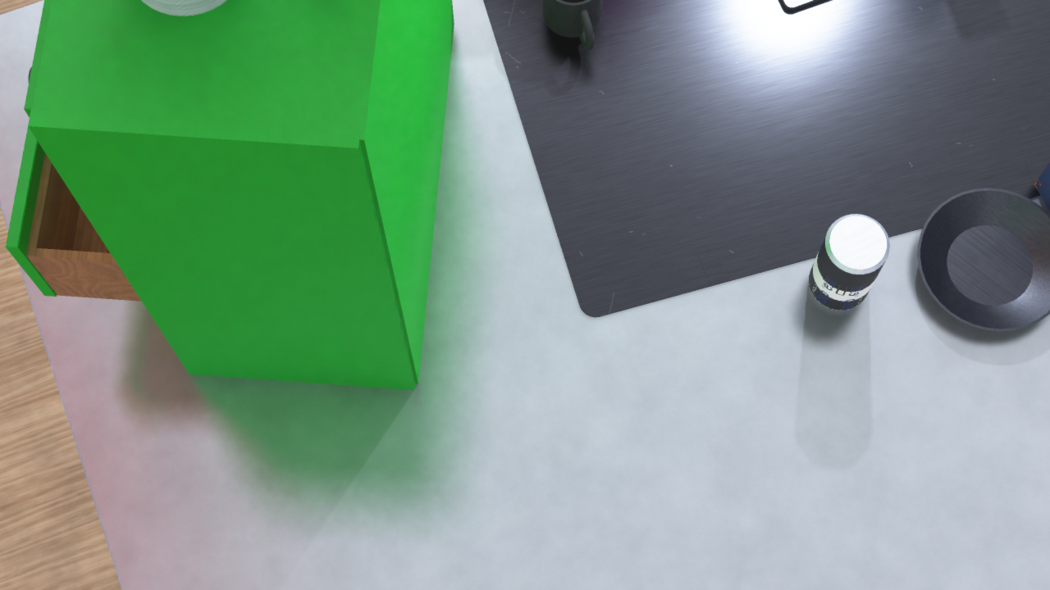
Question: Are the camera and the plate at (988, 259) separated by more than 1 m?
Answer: yes

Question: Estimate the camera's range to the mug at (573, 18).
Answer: around 1.95 m

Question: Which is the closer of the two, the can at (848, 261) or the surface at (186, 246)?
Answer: the surface at (186, 246)

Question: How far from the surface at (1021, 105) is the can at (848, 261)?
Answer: around 0.35 m

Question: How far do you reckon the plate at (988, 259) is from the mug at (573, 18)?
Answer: around 0.53 m

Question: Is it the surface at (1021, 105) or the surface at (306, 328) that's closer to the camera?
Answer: the surface at (306, 328)

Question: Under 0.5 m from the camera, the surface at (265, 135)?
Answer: no

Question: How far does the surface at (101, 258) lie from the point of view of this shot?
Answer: around 1.61 m

